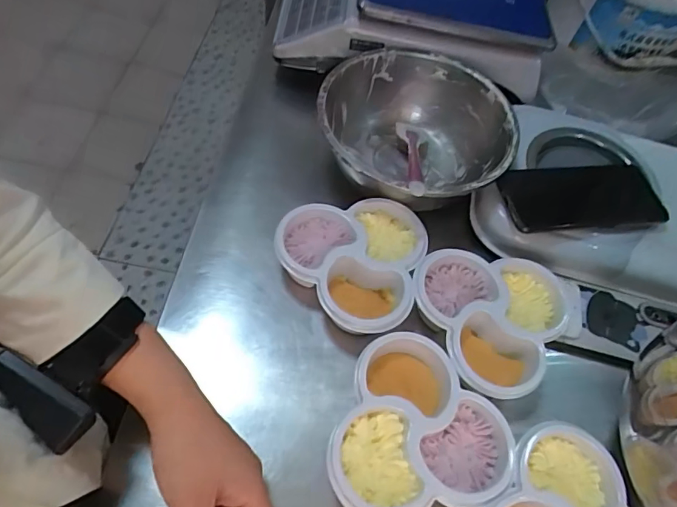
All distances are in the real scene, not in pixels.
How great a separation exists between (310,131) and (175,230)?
0.88m

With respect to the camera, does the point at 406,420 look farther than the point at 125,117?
No

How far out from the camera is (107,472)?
0.38m

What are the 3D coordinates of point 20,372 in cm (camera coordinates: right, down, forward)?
(-19.8, 7.4, 30.1)

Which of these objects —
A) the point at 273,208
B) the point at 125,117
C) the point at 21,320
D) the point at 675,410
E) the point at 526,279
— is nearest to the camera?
the point at 21,320

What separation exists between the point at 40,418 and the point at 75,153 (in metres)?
1.56

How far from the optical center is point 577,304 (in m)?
0.48

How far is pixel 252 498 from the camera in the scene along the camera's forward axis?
0.32m

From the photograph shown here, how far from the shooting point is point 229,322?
1.436 feet

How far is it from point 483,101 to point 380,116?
0.12 metres

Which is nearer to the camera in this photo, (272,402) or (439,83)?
(272,402)

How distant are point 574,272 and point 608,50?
37.2cm

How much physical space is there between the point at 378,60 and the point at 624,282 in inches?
13.95

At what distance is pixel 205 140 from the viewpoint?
1540mm

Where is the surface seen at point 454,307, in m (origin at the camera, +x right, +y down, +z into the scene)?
(0.108, 0.050, 0.451)

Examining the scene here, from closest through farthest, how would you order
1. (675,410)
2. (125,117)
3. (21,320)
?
(21,320), (675,410), (125,117)

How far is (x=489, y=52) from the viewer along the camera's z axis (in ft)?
1.82

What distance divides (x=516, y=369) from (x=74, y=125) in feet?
5.44

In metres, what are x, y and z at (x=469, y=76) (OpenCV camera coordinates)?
(0.147, -0.199, 0.541)

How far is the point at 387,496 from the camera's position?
0.35 meters

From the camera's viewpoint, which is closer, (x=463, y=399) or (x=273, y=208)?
(x=463, y=399)

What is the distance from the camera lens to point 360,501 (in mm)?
347

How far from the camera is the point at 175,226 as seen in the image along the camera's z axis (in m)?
1.36
